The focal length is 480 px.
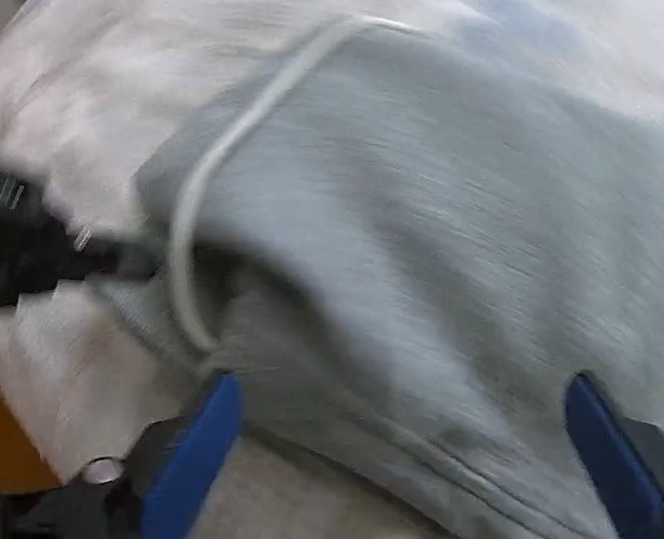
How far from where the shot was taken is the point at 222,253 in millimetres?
204

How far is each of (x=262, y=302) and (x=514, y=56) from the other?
0.796 ft

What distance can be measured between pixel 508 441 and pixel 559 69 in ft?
0.817

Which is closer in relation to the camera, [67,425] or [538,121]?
[538,121]

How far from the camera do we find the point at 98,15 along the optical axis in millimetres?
470

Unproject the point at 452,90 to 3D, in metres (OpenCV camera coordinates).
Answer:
(0.059, -0.090, 0.224)

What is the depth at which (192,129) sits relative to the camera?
23.6 centimetres

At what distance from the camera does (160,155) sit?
23.3cm

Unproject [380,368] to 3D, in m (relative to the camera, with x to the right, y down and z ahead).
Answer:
(0.018, 0.037, 0.177)

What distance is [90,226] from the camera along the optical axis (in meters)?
0.317

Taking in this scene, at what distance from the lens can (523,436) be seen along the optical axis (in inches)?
6.61

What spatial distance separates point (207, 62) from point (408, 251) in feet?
0.926

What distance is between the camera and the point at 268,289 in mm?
199

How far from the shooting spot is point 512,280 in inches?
7.14

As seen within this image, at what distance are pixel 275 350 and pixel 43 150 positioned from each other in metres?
0.330

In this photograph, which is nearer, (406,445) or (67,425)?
(406,445)

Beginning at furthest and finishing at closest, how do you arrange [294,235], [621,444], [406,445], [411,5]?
1. [411,5]
2. [294,235]
3. [406,445]
4. [621,444]

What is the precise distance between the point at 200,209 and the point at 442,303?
0.110 metres

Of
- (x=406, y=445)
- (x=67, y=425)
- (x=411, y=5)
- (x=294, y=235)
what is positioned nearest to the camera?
(x=406, y=445)

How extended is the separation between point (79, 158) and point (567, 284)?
36.8 cm

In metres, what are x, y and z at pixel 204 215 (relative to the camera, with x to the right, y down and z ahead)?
(-0.056, -0.023, 0.203)

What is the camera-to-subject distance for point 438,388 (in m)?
0.174

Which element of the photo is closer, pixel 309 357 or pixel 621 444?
pixel 621 444
